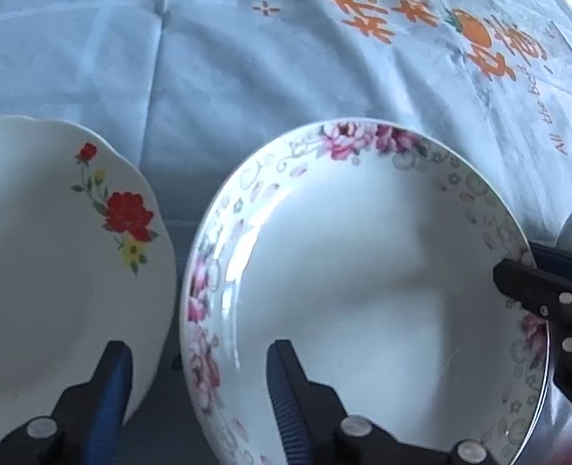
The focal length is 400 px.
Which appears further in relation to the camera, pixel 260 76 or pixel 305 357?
pixel 260 76

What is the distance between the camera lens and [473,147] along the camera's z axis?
25.6 centimetres

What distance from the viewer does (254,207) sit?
15.9 cm

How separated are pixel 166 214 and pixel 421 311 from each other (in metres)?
0.133

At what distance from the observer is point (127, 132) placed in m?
0.204

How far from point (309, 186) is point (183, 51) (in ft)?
0.453

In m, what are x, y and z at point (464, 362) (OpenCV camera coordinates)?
(0.091, 0.061, 0.176)

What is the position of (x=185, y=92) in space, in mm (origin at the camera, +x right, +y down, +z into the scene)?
(-57, -85, 223)

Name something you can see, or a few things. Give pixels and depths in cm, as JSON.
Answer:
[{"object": "red-flowered plate", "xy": [6, 280], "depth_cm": 15.6}, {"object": "tablecloth", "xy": [208, 52], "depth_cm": 24.1}]

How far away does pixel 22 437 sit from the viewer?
0.059m

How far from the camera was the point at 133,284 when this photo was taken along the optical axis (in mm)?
152

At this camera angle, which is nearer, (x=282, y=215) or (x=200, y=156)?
(x=282, y=215)

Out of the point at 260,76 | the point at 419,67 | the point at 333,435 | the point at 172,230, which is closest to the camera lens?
the point at 333,435

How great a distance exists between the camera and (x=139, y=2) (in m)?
0.254

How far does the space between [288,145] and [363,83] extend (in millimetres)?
126

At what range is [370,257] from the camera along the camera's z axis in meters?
0.183

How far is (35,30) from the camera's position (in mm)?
228

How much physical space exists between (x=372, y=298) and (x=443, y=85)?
192mm
